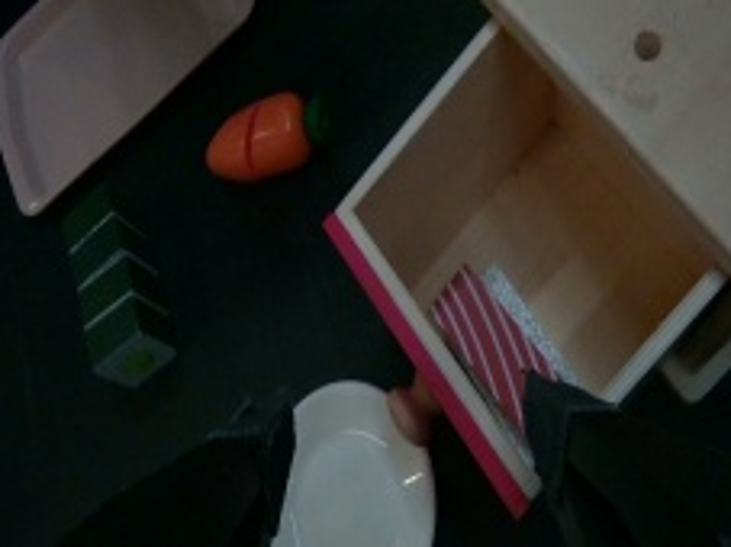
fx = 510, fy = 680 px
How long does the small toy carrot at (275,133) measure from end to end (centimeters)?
It measures roughly 8.2cm.
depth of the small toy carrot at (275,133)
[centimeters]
Roughly 30.9cm.
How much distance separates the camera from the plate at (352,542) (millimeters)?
Close to 266mm.
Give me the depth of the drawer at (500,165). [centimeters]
26.6cm or so.
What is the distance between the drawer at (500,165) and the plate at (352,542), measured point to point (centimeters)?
I'd say 16.8cm.
